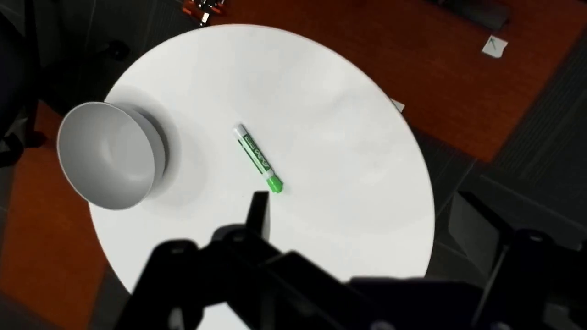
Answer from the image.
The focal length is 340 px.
Would the upright grey bowl make it through a 33 centimetres-wide passage? Return a boolean.

true

Tell me the distance between the camera and the round white table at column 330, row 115. I need it in centimeters. Number only.

48.1

